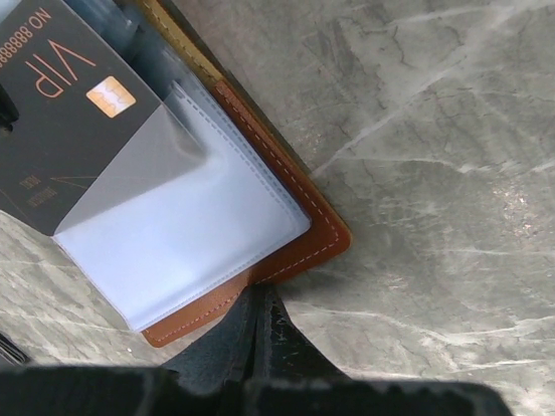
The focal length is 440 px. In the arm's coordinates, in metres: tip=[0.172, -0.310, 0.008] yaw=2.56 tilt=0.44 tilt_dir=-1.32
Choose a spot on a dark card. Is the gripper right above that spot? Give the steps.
Dark card: at (46, 67)
Going straight down, the gripper lands at: (266, 290)
Gap right in the image: about -0.050 m
Gap up in the image: about 0.074 m
Image right, in the arm's axes = (cos(yaw), sin(yaw)) = (cos(2.56), sin(2.56)) = (-0.836, 0.549)
Image up, in the arm's axes = (-sin(yaw), cos(yaw)) = (-0.549, -0.836)
Move = gap right * image right + gap up * image up = -0.050 * (-0.836, 0.549) + 0.074 * (-0.549, -0.836) = (0.001, -0.089) m
New position = tip + move = (0.172, -0.310) + (0.001, -0.089) = (0.173, -0.399) m
Distance to move = sqrt(0.001^2 + (-0.089)^2) = 0.089 m
Lined up (within 0.02 m)? 0.089 >= 0.02, so no
